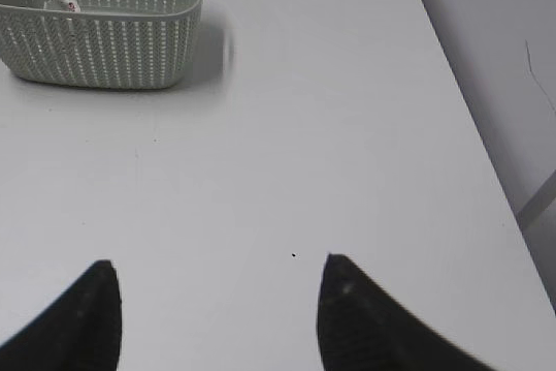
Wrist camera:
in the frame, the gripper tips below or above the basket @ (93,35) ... Below.
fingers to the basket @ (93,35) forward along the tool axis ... 347 mm.
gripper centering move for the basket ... Left: 102 mm, up: 15 mm.
